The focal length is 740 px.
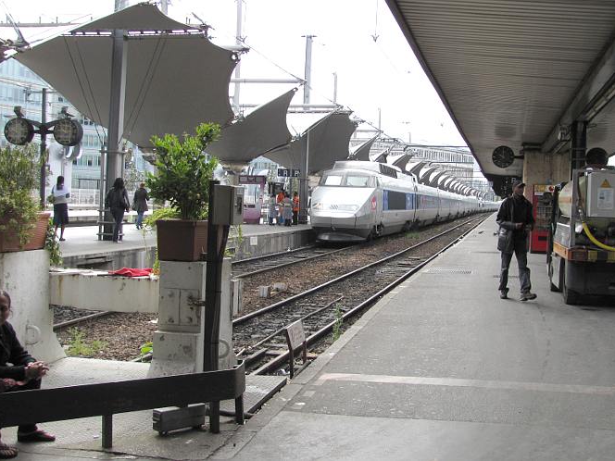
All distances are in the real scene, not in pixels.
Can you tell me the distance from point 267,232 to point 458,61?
1329 cm

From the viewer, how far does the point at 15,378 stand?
4705 mm

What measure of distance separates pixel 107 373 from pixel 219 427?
1519mm

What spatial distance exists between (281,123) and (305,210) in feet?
15.1

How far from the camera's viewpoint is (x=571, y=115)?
17167 mm

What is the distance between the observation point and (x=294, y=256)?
917 inches

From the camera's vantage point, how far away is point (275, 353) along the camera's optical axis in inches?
338

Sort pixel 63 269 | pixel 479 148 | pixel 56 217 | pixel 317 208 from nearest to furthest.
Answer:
pixel 63 269, pixel 56 217, pixel 317 208, pixel 479 148

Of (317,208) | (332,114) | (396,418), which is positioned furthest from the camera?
(332,114)

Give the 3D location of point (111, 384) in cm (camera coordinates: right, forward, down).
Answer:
(-126, 479, 99)

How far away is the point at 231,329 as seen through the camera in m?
6.38

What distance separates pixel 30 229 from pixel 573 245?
7.96m

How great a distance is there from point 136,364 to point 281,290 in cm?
775

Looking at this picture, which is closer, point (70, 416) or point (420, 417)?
point (70, 416)

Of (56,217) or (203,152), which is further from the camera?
(56,217)

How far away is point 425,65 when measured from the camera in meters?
13.2

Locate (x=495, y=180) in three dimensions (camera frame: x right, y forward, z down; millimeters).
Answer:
(15770, 62108, -4147)

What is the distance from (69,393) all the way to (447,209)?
167 feet

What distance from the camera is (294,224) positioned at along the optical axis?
35915 mm

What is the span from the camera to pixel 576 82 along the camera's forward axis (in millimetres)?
14341

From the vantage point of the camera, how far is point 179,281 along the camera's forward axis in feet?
19.2

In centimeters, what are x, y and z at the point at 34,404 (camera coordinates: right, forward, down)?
(-167, 458, 106)

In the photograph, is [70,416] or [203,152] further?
[203,152]
